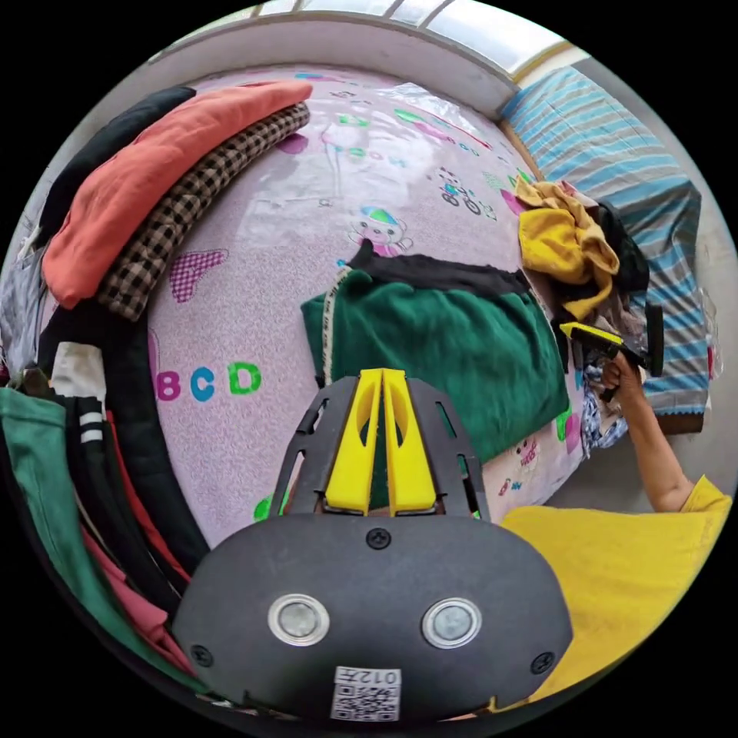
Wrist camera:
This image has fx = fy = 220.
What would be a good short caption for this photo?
Sorting clothes with handheld grippers
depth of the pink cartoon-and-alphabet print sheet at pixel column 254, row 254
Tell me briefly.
26.9 cm, roughly.
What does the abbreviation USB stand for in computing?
Universal Serial Bus
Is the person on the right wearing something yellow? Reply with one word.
Yes
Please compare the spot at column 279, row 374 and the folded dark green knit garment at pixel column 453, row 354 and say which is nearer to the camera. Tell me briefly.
the spot at column 279, row 374
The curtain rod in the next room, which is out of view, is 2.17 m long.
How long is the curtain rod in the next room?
2.17 m
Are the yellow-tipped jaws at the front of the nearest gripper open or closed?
Closed, or nearly so
